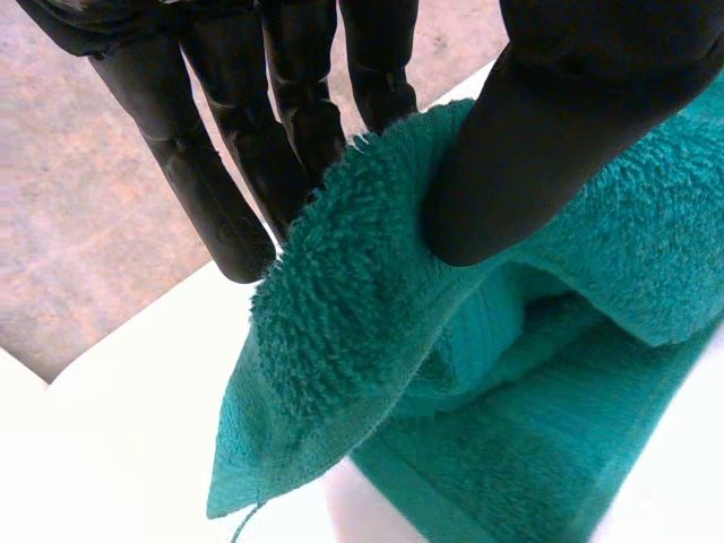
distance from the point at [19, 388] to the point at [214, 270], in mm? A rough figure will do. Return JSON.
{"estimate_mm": 283}
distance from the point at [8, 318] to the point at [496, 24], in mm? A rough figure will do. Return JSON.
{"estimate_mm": 861}
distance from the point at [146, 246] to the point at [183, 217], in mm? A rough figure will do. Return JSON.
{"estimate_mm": 66}
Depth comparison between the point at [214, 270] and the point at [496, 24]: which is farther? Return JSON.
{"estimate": "point at [496, 24]"}
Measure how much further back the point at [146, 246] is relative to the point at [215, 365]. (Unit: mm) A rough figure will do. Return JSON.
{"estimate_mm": 181}
